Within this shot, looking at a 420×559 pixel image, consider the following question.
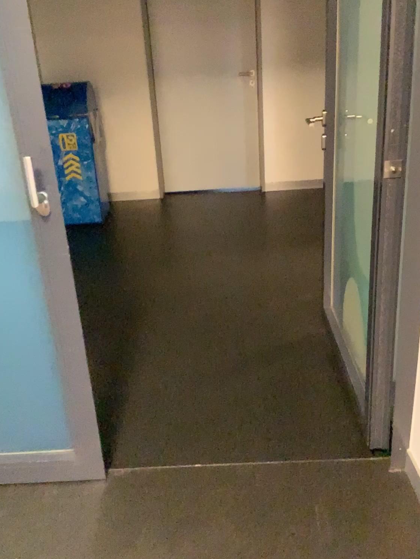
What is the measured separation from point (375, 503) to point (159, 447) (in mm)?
772

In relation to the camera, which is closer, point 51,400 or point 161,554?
point 161,554

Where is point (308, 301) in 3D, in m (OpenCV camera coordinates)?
(0.54, 0.12, 3.32)

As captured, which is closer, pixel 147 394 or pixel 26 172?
pixel 26 172

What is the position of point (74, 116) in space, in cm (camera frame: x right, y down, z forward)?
(-104, -125, 454)

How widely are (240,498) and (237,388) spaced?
670mm

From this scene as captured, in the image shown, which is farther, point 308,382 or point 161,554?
point 308,382

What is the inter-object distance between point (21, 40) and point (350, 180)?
158cm

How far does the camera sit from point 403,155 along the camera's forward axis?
1.64 m

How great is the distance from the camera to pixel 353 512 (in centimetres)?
188

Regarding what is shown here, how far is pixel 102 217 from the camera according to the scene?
4860mm

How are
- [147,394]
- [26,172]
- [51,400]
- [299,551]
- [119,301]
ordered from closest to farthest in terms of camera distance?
[26,172] < [299,551] < [51,400] < [147,394] < [119,301]

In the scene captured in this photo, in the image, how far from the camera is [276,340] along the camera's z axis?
116 inches

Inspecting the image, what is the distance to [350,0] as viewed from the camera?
238 cm

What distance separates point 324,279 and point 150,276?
1256 millimetres

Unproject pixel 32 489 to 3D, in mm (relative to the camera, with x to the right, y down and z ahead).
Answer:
(-597, 707, 2040)

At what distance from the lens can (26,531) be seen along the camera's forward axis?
188 cm

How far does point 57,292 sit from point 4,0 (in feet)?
2.62

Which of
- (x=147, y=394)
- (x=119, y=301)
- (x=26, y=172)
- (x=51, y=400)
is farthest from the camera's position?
(x=119, y=301)

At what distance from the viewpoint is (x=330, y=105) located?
8.16 feet

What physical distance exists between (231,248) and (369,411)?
2.19 metres

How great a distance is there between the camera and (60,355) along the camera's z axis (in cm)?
188

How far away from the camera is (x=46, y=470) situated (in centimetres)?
204
